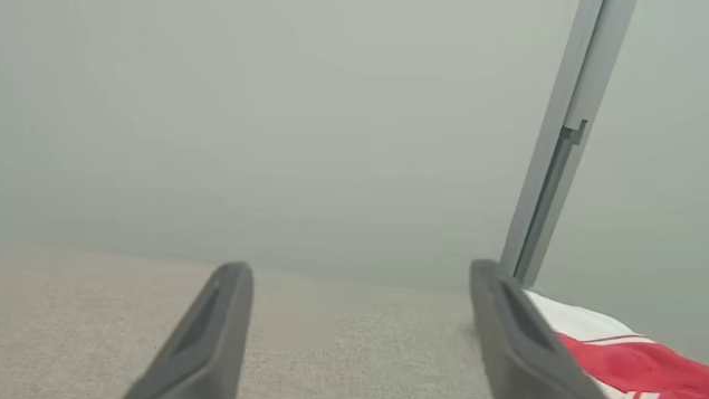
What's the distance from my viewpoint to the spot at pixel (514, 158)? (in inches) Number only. 28.9
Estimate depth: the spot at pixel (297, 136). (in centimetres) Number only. 69.7
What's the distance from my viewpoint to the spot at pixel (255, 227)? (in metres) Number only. 0.736
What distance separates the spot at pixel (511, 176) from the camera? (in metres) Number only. 0.743
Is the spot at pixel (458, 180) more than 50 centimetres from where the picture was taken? yes
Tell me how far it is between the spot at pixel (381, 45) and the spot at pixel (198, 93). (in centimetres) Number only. 22.7
